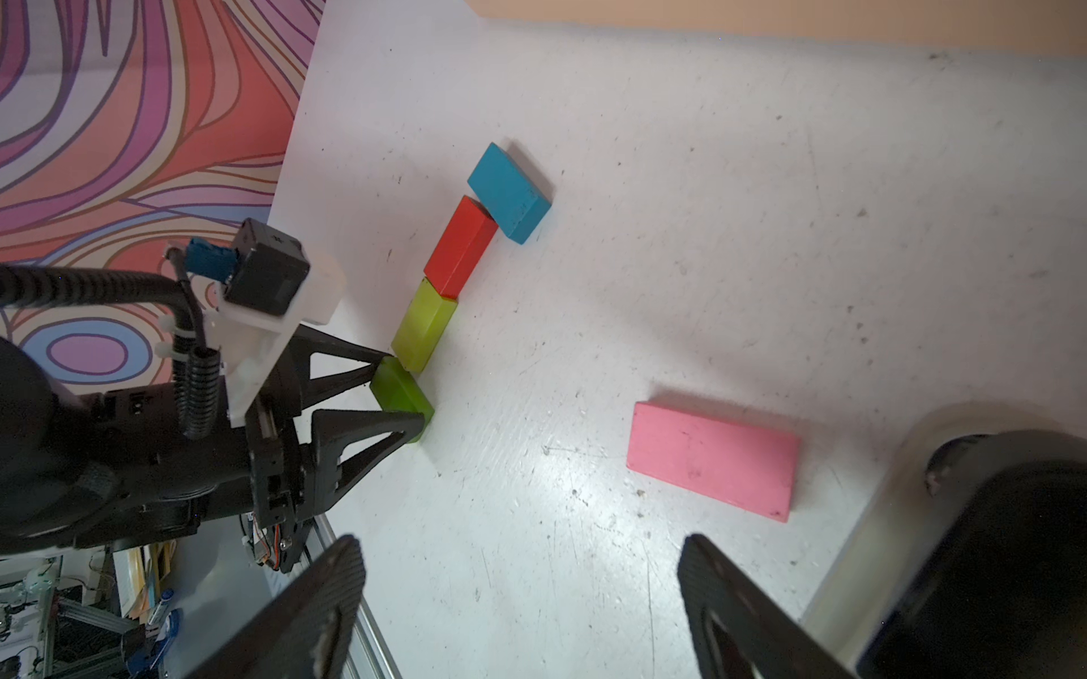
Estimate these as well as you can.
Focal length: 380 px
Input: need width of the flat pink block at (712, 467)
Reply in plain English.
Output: Around 29mm across.
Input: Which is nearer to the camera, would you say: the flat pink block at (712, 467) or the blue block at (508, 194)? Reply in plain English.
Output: The flat pink block, by the look of it.
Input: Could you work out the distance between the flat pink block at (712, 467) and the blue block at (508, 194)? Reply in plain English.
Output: Estimated: 178mm.
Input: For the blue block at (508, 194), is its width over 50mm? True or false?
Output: false
